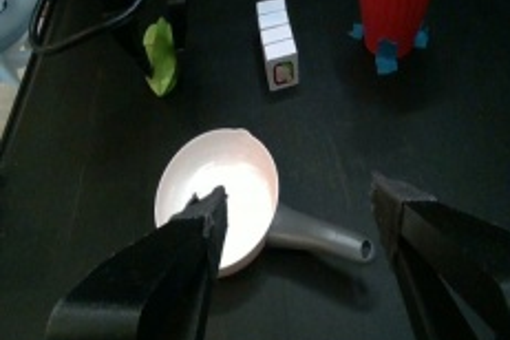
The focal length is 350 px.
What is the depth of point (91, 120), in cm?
45.5
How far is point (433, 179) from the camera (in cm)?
35.1
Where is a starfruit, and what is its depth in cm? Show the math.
Pixel: (160, 51)
Edges: (148, 57), (174, 55)
Apparent size = √((174 - 148)² + (57 - 55)²) = 26 px
True size ≈ 3.4 cm
Distance from the camera = focal length · true size / apparent size = 350 · 3.4 / 26 = 45.8 cm
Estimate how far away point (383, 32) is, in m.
0.41
